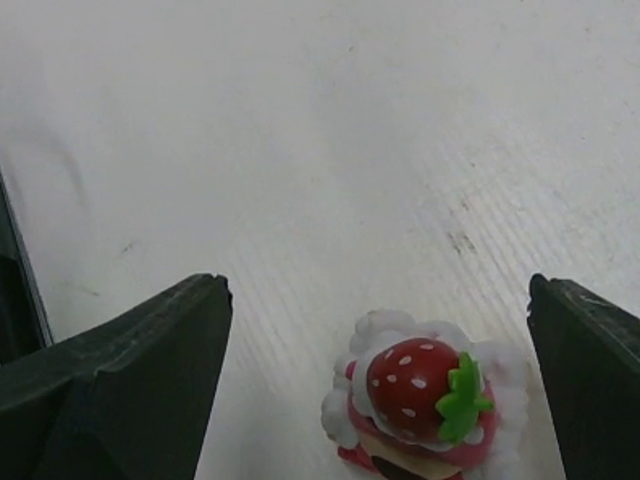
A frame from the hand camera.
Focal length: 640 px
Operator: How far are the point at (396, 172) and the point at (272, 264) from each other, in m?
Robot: 0.052 m
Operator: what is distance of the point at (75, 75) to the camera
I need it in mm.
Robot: 259 mm
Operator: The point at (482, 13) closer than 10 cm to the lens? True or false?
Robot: false
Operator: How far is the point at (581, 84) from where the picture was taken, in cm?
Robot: 20.6 cm
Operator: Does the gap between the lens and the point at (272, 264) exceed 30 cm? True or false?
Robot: false
